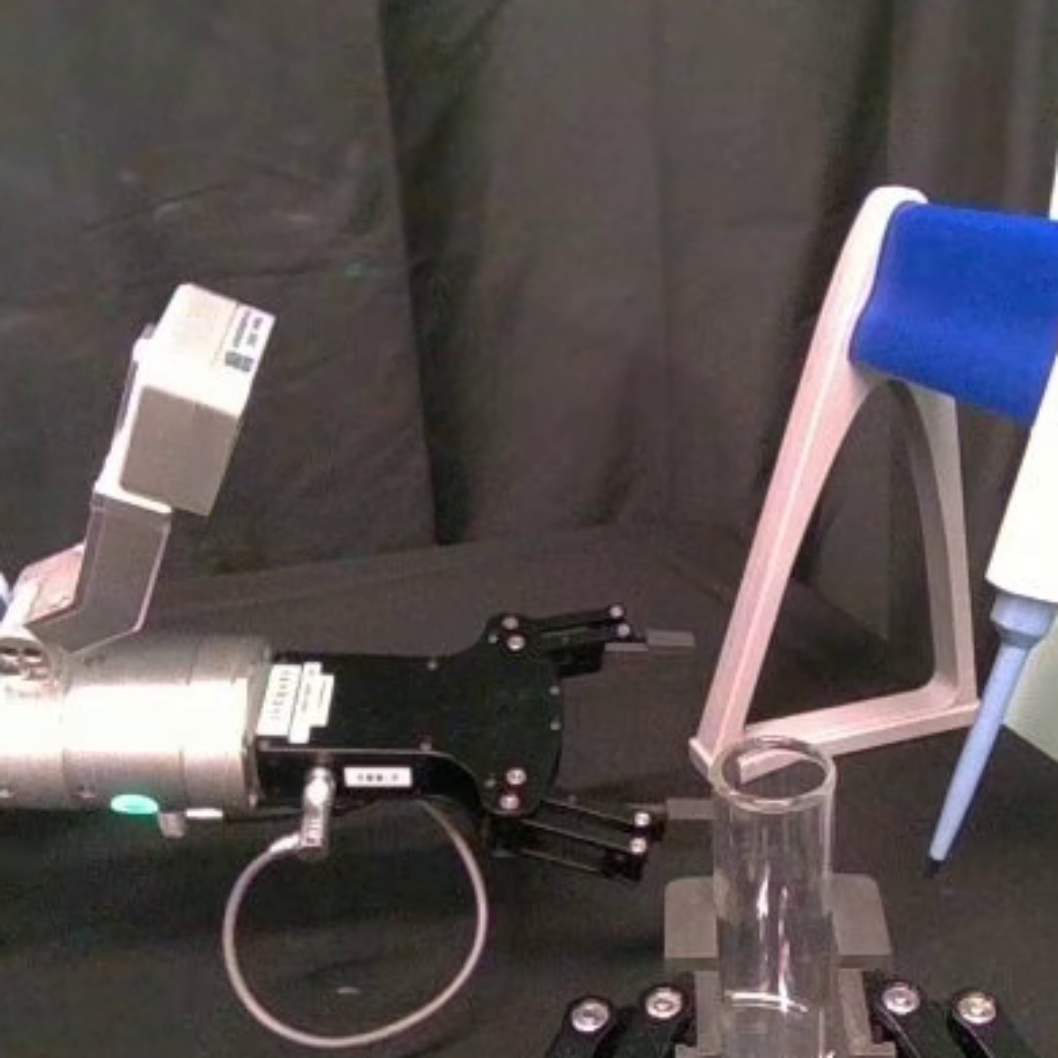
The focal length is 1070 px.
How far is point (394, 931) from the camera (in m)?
0.416
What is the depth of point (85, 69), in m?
0.588
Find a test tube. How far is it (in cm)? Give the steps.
Pixel: (774, 782)
Endpoints: (718, 933), (835, 930)
Apparent size = sqrt((835 - 718)^2 + (933 - 930)^2) = 117 px
Actual size ≈ 1.6 cm
Distance = focal length * actual size / apparent size = 1070 * 1.6 / 117 = 14.6 cm
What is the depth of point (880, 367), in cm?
44.8
